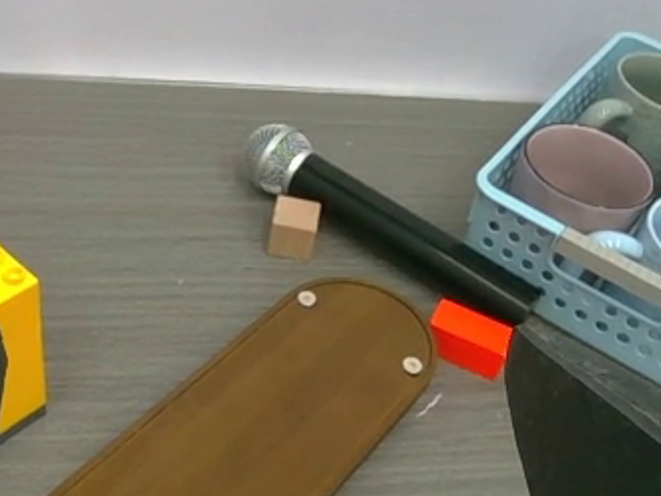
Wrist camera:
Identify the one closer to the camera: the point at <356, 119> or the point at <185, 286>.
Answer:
point at <185, 286>
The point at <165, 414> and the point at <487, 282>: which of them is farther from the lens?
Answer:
point at <487, 282>
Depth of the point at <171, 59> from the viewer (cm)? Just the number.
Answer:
73.1
